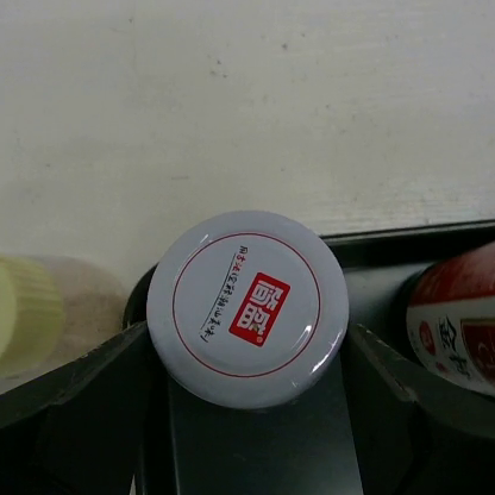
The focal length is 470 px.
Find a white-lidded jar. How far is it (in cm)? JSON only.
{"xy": [249, 294], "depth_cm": 14.0}
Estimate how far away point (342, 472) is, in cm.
24.5
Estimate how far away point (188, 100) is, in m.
0.266
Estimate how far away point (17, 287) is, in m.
0.152
